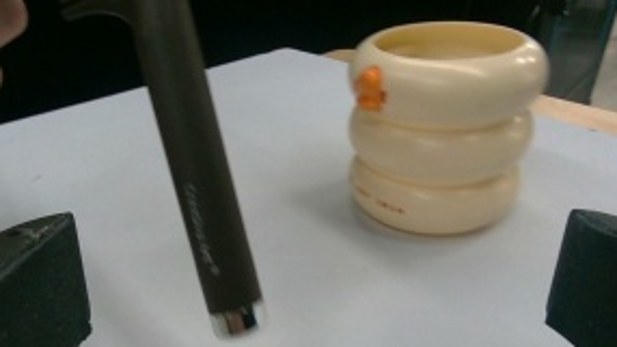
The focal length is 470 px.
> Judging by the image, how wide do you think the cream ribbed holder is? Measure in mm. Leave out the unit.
96
